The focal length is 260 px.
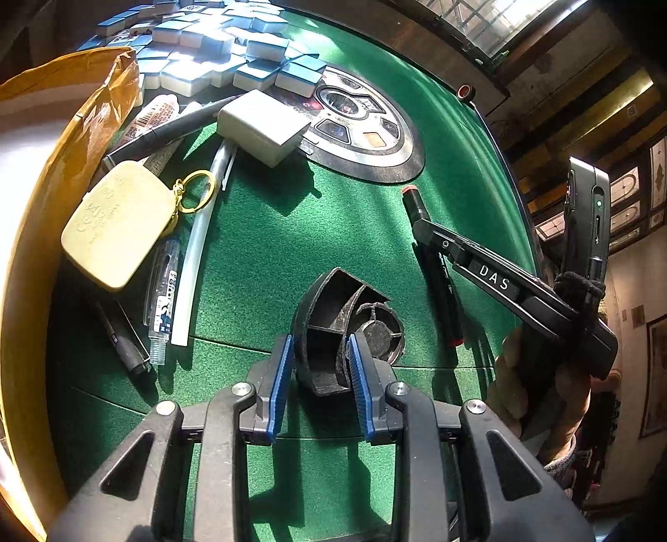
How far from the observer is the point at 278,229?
0.164 m

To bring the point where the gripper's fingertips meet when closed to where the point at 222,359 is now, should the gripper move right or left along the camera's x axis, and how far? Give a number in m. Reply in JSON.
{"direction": "left", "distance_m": 0.053}

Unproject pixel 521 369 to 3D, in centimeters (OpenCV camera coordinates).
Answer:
(13.3, 6.3, 12.3)

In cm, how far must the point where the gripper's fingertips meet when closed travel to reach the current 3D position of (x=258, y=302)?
4.2

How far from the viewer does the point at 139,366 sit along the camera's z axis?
96 millimetres

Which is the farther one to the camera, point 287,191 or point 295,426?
point 287,191

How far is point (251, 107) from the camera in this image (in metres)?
0.154

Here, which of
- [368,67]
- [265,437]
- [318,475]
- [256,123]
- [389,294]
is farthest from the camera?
[368,67]

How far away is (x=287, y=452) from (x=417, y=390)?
0.306 ft

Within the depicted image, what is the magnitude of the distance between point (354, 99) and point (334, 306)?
0.267 m

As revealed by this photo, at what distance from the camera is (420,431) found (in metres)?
0.057

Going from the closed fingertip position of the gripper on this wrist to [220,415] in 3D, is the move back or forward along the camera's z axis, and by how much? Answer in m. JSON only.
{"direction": "back", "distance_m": 0.067}

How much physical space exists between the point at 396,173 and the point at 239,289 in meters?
0.189

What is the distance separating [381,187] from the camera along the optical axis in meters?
0.219

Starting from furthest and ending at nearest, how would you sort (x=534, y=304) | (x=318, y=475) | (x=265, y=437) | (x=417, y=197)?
(x=417, y=197)
(x=318, y=475)
(x=534, y=304)
(x=265, y=437)

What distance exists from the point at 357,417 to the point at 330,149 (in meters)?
0.212

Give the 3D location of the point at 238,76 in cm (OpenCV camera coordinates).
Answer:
(-7.8, -18.6, 18.0)

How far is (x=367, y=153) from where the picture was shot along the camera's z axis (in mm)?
227

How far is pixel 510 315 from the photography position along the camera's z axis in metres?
0.255

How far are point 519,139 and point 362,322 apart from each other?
1.770m

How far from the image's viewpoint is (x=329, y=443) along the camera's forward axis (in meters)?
0.131

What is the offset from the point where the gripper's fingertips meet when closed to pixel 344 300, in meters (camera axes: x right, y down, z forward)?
(0.012, -0.021, 0.001)

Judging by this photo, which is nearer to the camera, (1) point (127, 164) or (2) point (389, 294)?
(1) point (127, 164)

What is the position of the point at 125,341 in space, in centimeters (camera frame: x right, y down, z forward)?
(-9.7, 3.3, 9.7)

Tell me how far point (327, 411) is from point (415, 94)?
0.495m

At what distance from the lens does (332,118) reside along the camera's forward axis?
225 millimetres

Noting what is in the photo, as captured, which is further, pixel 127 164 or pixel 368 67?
pixel 368 67
